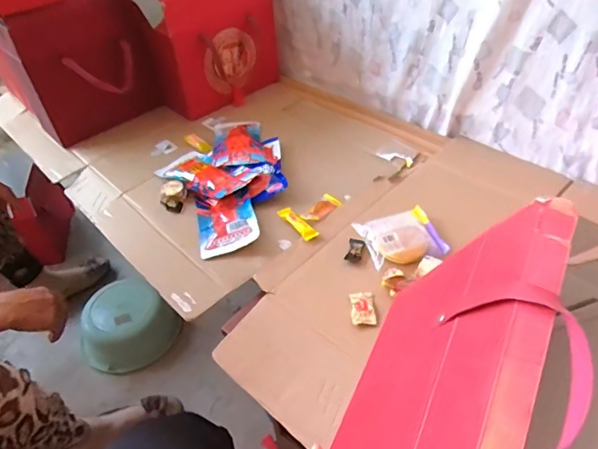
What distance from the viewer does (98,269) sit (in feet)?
4.268

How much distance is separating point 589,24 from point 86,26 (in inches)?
36.11

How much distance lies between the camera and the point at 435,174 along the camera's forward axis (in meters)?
0.837

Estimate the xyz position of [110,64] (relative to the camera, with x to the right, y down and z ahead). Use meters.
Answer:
(-0.446, -0.379, 1.101)

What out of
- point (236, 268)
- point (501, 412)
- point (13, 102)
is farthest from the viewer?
point (13, 102)

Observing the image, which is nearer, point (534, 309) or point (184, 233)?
point (534, 309)

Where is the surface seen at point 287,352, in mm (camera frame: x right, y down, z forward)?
(-15, 166, 605)

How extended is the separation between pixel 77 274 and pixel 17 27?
65.7 cm

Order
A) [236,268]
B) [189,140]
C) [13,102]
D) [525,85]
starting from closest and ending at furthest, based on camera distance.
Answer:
[236,268] → [525,85] → [189,140] → [13,102]

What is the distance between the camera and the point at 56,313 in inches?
30.63

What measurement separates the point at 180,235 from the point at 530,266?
59.0 centimetres

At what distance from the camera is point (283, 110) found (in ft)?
3.396

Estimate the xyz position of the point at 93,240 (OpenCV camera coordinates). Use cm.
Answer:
(-68.6, 5.3, 155.6)

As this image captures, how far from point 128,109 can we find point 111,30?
0.186 meters

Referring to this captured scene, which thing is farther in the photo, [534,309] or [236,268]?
[236,268]

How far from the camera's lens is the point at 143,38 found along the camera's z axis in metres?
0.959

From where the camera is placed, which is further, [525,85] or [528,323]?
[525,85]

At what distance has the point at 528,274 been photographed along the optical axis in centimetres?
26.9

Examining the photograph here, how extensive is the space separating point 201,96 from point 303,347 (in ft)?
2.101

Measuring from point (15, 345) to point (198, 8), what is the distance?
96.2cm

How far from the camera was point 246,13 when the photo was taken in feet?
3.309

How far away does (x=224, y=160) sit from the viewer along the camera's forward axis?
2.829 feet

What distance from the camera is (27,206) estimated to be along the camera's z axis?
120.2cm
